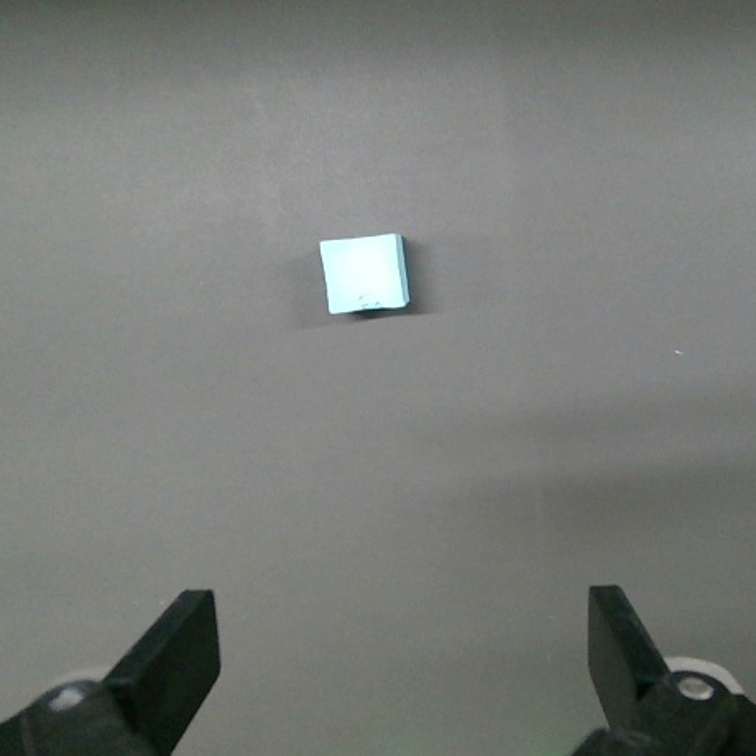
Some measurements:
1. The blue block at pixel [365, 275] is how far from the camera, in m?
That's 0.517 m.
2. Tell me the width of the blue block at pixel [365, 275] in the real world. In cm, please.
6.4 cm, roughly.
